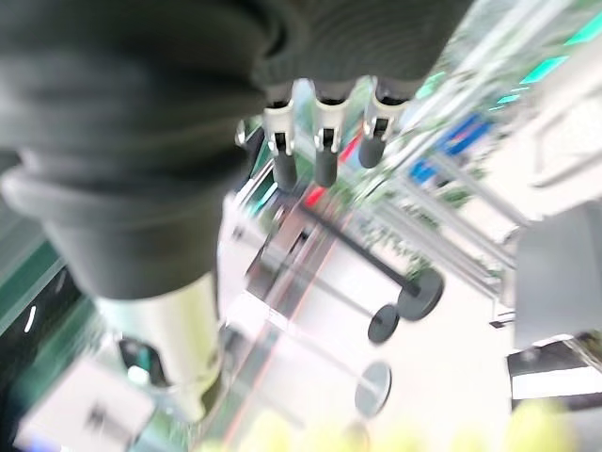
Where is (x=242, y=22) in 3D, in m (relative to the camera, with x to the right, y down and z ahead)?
(-0.007, -0.035, 0.047)

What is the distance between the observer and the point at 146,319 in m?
0.09

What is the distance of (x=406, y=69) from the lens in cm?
7.0

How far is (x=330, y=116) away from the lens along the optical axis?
0.546 feet

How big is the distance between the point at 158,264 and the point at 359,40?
6.8cm

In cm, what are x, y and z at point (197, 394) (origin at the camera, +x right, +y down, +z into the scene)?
(-3.7, 6.3, 12.3)

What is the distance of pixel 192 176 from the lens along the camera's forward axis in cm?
6.1

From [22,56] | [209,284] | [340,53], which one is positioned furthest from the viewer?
[209,284]

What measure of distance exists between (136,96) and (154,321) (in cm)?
6.3

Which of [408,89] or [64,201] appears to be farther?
[408,89]

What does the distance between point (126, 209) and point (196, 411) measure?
0.11 metres

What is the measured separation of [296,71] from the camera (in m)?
0.06

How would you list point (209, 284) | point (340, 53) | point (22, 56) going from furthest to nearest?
point (209, 284) → point (340, 53) → point (22, 56)

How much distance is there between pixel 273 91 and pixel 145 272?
0.283 feet

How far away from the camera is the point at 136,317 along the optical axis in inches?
3.36

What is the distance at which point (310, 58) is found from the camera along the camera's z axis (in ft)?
0.20

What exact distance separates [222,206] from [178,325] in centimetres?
4.1

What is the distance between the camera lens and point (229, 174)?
0.07m

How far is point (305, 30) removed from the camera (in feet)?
0.18

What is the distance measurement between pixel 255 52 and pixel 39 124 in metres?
0.04

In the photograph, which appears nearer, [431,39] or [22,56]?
[22,56]

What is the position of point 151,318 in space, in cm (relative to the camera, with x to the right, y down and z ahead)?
(-3.9, 2.3, 8.7)

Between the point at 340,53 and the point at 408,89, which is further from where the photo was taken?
the point at 408,89
